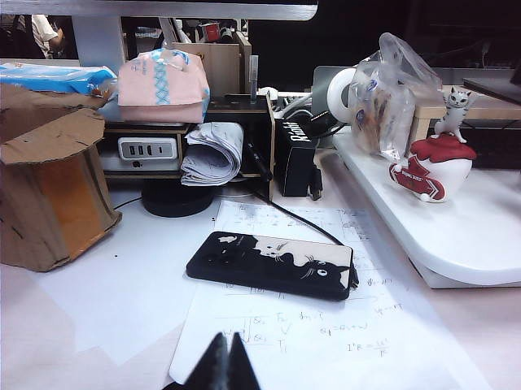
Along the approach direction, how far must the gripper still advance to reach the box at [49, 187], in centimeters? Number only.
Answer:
24.4
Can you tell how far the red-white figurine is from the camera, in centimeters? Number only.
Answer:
38.6
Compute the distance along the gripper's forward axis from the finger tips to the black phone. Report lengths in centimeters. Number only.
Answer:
22.9
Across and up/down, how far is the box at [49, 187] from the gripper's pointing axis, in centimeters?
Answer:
left by 20.5 and down by 10.1
